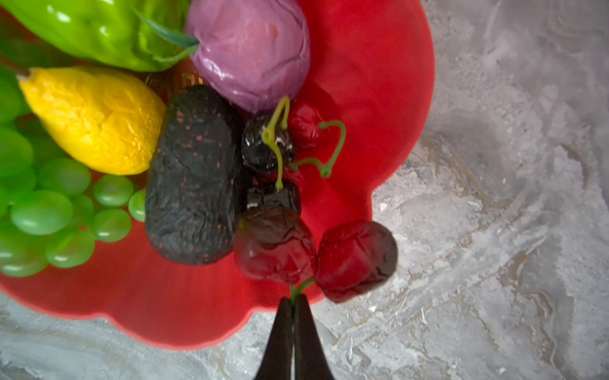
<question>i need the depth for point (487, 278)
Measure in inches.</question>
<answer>Close to 6.8 in.</answer>
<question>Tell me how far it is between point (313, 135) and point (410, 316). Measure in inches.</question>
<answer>Best guess: 6.8 in.</answer>
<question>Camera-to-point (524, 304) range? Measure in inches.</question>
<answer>About 7.0 in.</answer>
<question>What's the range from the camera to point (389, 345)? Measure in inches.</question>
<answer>It's about 7.5 in away.</answer>
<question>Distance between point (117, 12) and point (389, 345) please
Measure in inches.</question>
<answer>I'd say 10.6 in.</answer>
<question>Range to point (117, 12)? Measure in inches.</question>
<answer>It's about 3.0 in away.</answer>
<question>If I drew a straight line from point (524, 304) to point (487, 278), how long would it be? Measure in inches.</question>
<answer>~1.7 in</answer>
